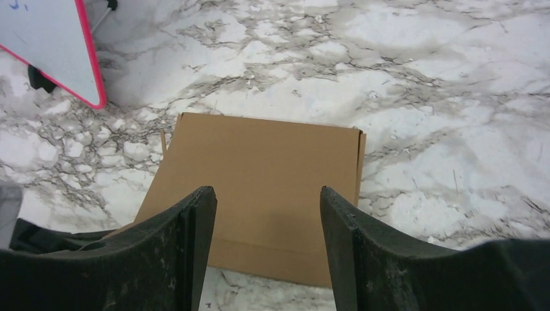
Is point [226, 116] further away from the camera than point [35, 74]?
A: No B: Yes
A
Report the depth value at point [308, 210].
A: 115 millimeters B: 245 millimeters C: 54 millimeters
B
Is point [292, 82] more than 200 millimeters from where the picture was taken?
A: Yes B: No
A
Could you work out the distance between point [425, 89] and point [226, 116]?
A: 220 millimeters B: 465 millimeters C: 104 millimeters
A
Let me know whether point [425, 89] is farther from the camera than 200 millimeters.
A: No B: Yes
B
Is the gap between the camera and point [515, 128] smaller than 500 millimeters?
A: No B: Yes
B
